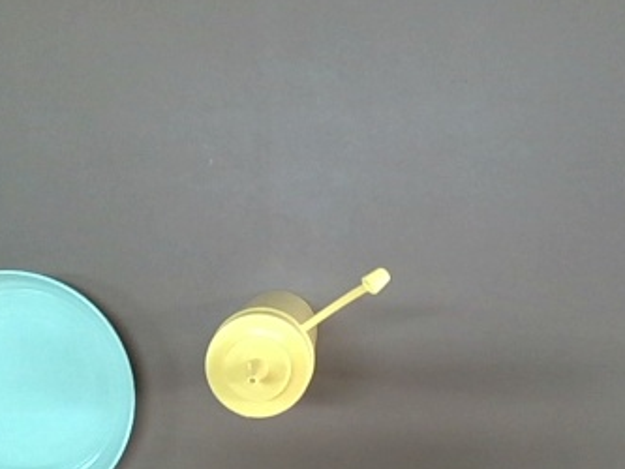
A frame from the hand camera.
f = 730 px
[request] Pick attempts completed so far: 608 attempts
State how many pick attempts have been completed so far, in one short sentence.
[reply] So far, 608 pick attempts have been completed.
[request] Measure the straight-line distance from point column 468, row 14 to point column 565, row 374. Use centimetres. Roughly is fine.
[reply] 29 cm
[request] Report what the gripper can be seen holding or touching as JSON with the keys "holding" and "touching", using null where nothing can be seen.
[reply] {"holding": null, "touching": null}
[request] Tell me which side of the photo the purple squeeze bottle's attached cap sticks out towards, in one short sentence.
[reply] The squeeze bottle is yellow, not purple, and its attached cap sticks out towards the upper right.
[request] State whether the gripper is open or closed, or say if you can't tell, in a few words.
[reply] Can't tell; no gripper in view
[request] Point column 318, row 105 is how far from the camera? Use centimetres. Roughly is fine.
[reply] 58 cm
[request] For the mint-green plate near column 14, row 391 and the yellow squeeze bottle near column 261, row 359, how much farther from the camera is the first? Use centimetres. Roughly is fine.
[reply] 18 cm
